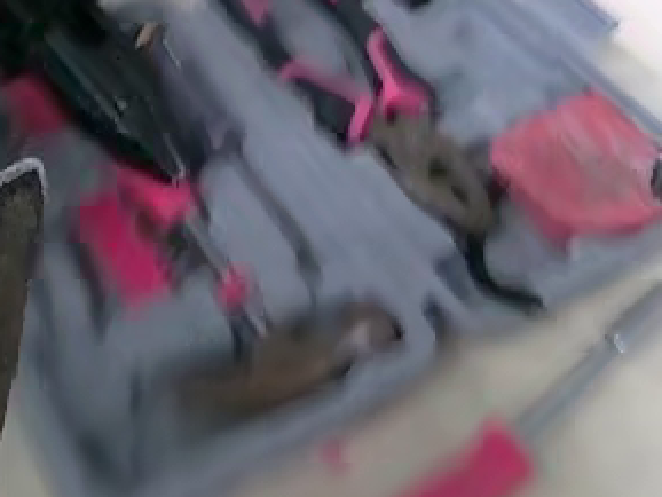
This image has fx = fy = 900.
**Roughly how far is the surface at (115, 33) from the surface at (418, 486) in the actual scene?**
17.8 cm.

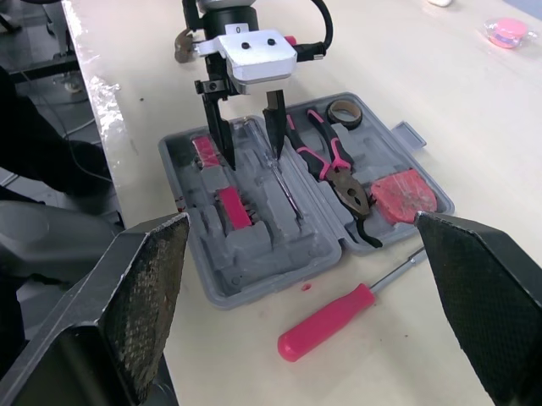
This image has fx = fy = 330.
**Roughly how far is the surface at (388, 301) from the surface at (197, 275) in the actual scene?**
16.3 cm.

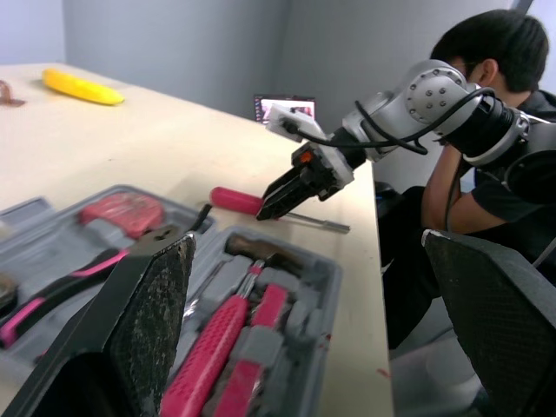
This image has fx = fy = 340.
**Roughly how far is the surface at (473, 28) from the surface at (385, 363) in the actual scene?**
85.4 cm.

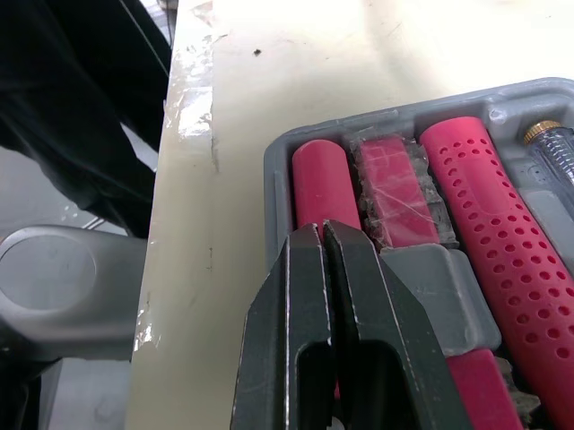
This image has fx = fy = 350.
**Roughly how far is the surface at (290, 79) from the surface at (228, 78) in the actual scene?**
3.9 cm.

